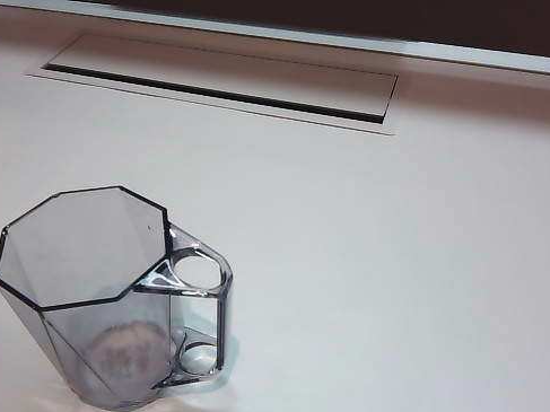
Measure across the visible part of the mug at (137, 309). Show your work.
Real size ≈ 12.1 cm
Edge pixels: (53, 195), (190, 382)
Size in pixels = sqrt((190 - 53)^2 + (382 - 195)^2) = 232 px
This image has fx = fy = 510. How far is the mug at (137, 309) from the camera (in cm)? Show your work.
Depth = focal length * real size / size in pixels = 510 * 12.1 / 232 = 26.6 cm
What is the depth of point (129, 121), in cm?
48.8
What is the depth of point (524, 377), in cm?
29.4
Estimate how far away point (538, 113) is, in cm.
47.6
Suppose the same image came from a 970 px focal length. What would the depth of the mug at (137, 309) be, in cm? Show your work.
Depth = focal length * real size / size in pixels = 970 * 12.1 / 232 = 50.6 cm
